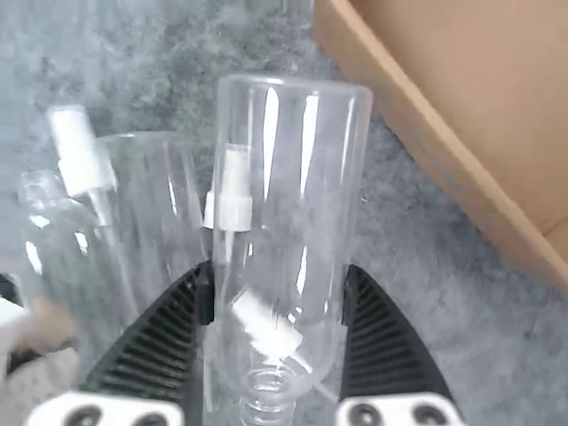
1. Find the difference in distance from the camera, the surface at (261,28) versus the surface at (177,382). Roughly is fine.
Roughly 126 mm
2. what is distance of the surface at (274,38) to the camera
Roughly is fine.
Roughly 211 mm
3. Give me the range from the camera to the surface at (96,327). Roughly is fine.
Roughly 220 mm
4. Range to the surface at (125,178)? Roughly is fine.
Roughly 218 mm
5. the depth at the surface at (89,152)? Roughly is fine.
Roughly 209 mm
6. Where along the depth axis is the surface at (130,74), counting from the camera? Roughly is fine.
Roughly 217 mm
